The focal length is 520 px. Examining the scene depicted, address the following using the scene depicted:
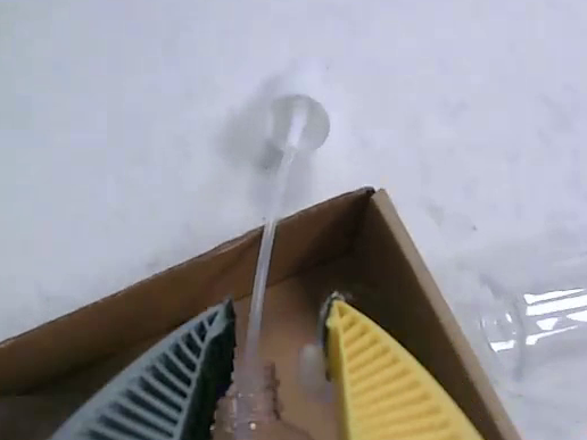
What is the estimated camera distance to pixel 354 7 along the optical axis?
0.241 meters

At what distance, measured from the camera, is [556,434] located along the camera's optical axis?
17.8 cm

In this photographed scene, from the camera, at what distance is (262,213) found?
0.713 feet

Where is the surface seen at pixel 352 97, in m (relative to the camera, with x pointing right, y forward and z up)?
(0.025, 0.229, 0.053)

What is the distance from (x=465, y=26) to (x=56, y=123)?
188 millimetres

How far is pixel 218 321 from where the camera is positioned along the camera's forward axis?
121 millimetres

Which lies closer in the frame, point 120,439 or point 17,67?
point 120,439

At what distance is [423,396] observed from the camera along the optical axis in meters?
0.093

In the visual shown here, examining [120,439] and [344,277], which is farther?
[344,277]

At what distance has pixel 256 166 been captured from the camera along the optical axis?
22.4cm

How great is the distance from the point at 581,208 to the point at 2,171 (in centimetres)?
24.3

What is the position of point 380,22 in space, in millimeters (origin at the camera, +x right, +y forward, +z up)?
(39, 238, 89)

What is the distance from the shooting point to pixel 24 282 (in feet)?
0.697

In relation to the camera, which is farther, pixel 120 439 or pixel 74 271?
pixel 74 271

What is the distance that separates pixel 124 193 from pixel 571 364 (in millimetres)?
184

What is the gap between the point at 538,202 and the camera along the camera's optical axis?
0.210 meters

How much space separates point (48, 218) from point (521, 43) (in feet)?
0.716

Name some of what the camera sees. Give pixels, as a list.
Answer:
- cardboard box (407,262)
